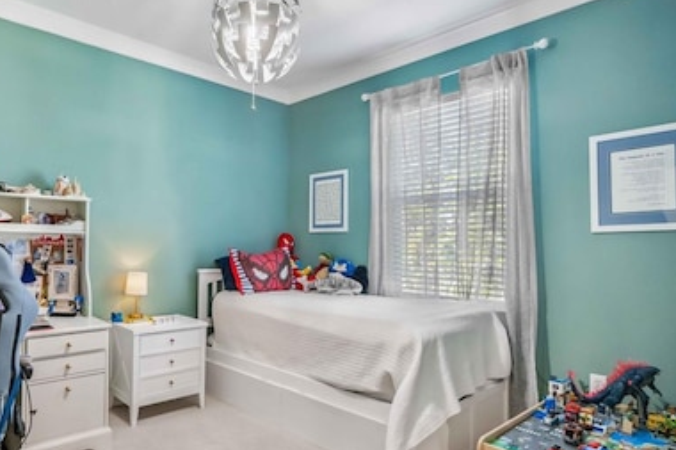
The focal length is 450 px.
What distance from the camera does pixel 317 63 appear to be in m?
3.95

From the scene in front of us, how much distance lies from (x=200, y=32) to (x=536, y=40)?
2.28 m

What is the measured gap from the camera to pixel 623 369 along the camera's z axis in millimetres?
2403

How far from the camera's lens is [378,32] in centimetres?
348

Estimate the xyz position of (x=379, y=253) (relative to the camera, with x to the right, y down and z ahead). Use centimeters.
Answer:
(29, 24, 373)

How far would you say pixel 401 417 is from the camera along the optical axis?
213 centimetres

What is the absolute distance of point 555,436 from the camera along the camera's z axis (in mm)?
2168

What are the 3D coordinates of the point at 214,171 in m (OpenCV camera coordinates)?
(-1.13, -0.47, 3.85)

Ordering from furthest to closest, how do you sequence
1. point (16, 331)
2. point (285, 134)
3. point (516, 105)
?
point (285, 134) → point (516, 105) → point (16, 331)

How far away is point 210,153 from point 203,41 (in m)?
0.92

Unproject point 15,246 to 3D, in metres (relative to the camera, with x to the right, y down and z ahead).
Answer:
(-2.07, 0.13, 2.53)

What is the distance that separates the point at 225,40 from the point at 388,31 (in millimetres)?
1778

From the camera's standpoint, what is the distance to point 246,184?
13.6 ft

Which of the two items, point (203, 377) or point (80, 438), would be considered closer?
point (80, 438)

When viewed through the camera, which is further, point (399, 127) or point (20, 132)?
point (399, 127)

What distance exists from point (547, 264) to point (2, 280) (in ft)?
9.85

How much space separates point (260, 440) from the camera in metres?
2.63

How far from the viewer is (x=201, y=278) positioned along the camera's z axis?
362cm

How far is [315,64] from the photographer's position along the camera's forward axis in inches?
157

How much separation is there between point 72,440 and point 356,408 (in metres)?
1.57

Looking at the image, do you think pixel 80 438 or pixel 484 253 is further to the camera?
pixel 484 253

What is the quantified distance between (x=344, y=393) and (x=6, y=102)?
2788 millimetres

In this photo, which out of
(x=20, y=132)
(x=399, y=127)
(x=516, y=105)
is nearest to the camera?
(x=20, y=132)
